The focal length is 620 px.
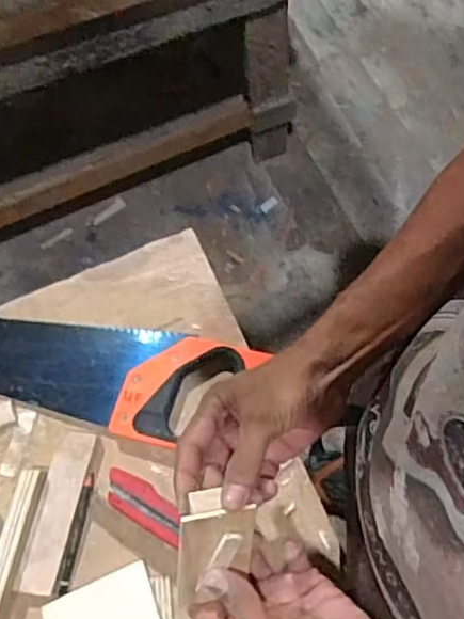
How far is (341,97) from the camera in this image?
61.98 inches

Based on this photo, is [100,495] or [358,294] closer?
[358,294]

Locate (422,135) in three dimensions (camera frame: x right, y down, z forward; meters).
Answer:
(0.496, -0.455, 1.530)

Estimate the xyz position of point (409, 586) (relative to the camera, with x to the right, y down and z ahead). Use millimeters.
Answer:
(112, 169, 398)

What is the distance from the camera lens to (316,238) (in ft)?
4.99

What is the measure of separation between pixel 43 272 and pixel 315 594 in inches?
46.99

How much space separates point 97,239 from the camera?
151.4cm

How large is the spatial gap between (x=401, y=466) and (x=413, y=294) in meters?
0.13

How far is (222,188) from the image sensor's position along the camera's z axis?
4.988 ft

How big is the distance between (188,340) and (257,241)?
2.843 feet

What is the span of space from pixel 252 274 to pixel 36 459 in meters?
0.90

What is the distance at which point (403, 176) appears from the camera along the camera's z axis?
1.51 metres

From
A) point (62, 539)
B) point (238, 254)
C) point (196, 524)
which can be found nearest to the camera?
point (196, 524)

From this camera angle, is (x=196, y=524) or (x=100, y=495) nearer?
(x=196, y=524)

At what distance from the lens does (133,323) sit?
68.4cm

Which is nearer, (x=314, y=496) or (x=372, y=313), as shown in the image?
(x=372, y=313)

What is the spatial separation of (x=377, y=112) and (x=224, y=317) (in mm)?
1106

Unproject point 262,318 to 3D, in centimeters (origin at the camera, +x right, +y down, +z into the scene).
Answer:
(7.8, 1.4, 148.0)

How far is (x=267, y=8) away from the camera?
3.519 feet

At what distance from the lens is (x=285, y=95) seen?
133.3 cm

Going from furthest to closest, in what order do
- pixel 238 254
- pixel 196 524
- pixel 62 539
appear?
pixel 238 254, pixel 62 539, pixel 196 524

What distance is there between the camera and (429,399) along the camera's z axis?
336 millimetres

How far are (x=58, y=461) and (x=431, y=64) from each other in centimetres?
141.8
